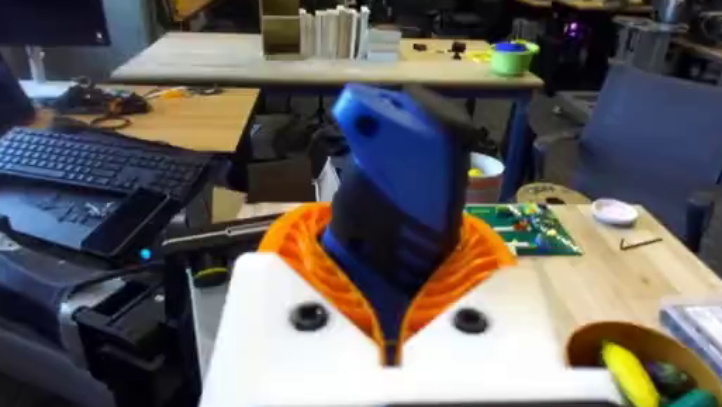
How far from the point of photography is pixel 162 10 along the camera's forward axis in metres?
3.320

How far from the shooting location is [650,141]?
5.423 feet

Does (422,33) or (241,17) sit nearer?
(422,33)

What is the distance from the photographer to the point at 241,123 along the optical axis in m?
1.460

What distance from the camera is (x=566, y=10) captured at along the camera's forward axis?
395.6cm

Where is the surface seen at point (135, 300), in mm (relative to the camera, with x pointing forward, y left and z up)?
(390, 166, -71)

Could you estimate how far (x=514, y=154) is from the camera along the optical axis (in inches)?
76.91

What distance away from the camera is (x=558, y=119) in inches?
141.95

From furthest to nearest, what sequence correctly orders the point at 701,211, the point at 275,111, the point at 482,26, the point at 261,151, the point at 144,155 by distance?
the point at 482,26, the point at 275,111, the point at 261,151, the point at 701,211, the point at 144,155

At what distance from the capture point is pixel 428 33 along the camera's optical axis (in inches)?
159.07

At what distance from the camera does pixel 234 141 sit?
4.425ft

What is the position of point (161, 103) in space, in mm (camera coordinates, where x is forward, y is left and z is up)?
(1572, 605, 304)

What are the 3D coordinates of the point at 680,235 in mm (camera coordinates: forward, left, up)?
(1517, -955, -97)

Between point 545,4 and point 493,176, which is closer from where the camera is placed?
point 493,176

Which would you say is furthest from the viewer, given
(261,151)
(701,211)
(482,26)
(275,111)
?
(482,26)

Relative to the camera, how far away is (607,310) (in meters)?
0.730

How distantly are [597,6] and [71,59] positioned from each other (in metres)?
3.452

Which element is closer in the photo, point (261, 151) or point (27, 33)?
point (27, 33)

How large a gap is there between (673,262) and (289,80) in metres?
1.328

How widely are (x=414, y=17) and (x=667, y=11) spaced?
5.854 feet

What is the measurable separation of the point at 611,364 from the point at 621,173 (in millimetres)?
1364

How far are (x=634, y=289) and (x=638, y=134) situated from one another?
3.641ft

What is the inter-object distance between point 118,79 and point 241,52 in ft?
1.664
